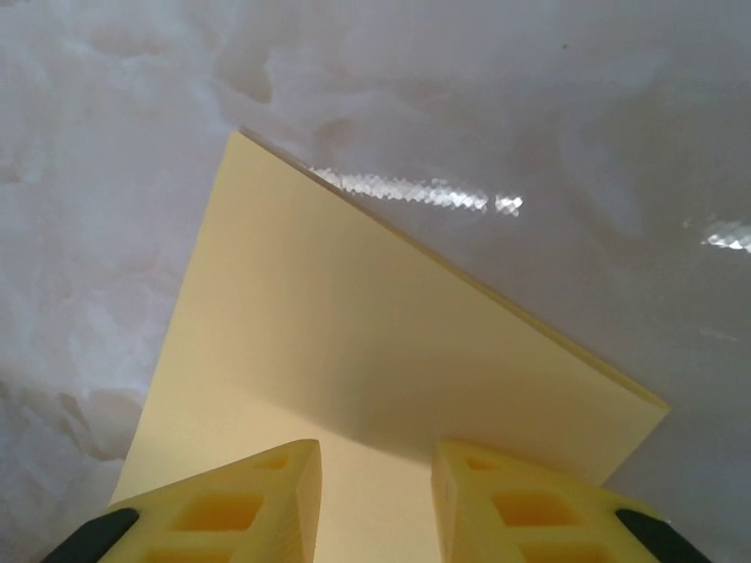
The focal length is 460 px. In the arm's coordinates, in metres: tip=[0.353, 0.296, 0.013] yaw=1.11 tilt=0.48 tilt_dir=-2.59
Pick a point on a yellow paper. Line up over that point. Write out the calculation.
Yellow paper: at (319, 327)
Spot straight below the gripper: (387, 449)
Error right in the picture ≈ -0.015 m
Error up in the picture ≈ 0.025 m
Picture right, in the arm's axes = (cos(yaw), sin(yaw)) = (cos(1.11), sin(1.11)) = (0.445, 0.896)
Picture up, in the arm's axes = (-sin(yaw), cos(yaw)) = (-0.896, 0.445)
Move = error right × picture right + error up × picture up = -0.015 × (0.445, 0.896) + 0.025 × (-0.896, 0.445) = (-0.029, -0.002) m
Target = tip + move = (0.353, 0.296) + (-0.029, -0.002) = (0.324, 0.294) m
Distance to move = √((-0.029)² + (-0.002)²) = 0.029 m
Lined up before moving (within 0.02 m)? 0.029 ≥ 0.02, so no
